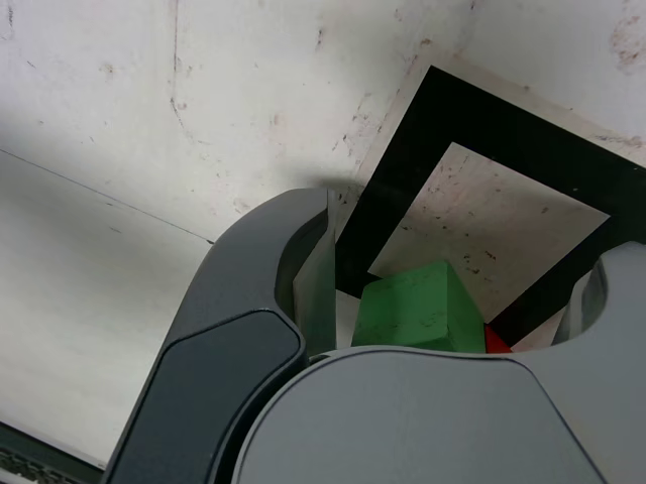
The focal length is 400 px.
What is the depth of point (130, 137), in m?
0.16
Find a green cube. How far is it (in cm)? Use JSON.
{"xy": [419, 307], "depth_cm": 15.1}
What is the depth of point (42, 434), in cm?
48.3
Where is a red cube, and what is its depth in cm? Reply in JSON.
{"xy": [496, 340], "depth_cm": 18.2}
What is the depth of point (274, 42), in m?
0.12
